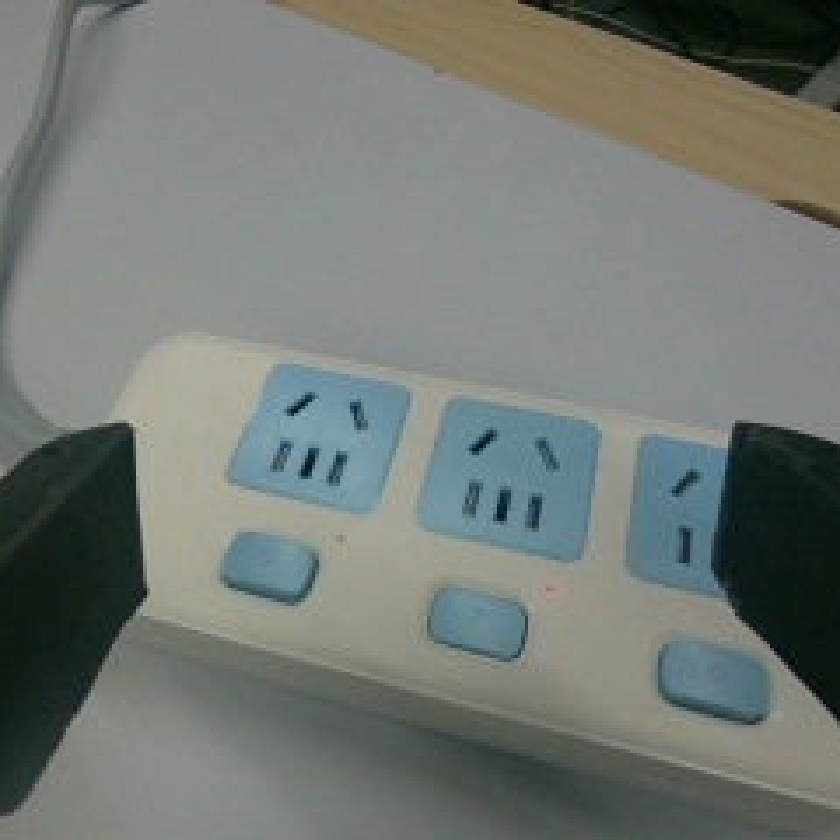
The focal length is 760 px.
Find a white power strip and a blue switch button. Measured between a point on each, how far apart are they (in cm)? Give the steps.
White power strip: pixel (428, 540), depth ≈ 15.2 cm
Blue switch button: pixel (481, 621), depth ≈ 14.2 cm
Difference across the image ≈ 1.6 cm
Depth difference = 15.2 − 14.2 = 1.0 cm
Total distance = √(difference across the image² + depth difference²) = √(1.6² + 1.0²) = 1.9 cm
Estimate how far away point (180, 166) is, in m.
0.274
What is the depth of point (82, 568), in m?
0.080
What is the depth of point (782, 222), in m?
0.239
